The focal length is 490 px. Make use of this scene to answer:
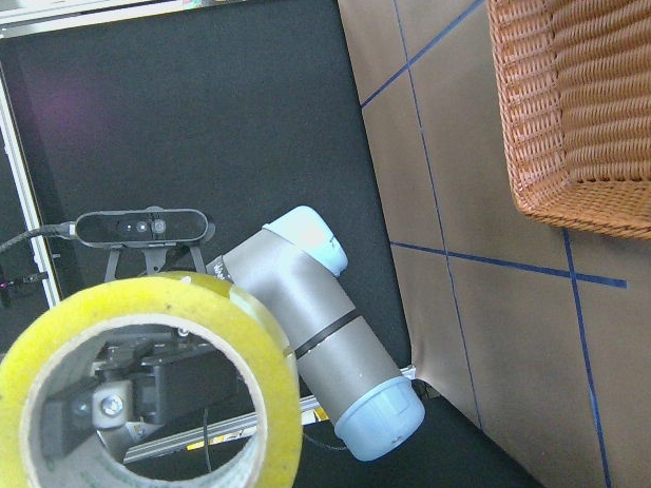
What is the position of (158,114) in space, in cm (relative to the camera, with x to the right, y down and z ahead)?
(-46.2, -36.0, 134.6)

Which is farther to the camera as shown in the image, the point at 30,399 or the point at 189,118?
the point at 189,118

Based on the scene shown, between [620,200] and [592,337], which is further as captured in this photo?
[592,337]

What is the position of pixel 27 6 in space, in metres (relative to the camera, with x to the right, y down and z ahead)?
(-0.771, -0.615, 1.248)

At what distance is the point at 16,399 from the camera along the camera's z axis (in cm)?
18.3

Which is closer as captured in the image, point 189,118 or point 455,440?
point 455,440

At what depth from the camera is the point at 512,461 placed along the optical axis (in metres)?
0.96

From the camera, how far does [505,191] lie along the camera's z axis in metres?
0.76

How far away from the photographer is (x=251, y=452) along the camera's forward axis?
0.632 ft

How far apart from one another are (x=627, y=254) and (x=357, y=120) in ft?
3.21

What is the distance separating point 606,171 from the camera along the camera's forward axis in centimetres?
52.9

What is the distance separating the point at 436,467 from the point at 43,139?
4.193 ft

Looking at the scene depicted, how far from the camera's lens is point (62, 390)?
191mm

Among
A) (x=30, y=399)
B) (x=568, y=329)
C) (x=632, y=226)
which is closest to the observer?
(x=30, y=399)

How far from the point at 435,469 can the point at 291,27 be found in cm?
117.7

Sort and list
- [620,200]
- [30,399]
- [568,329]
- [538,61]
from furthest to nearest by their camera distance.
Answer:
[568,329] > [538,61] > [620,200] > [30,399]

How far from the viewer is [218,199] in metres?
1.39

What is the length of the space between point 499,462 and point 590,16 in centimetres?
81.9

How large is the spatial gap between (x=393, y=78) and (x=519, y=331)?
61.7 cm

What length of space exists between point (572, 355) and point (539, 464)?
0.930 feet

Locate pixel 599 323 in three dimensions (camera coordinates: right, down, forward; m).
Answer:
(0.345, 0.099, 0.615)

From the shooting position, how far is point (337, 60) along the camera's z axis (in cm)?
139.1

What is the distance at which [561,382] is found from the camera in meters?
0.73
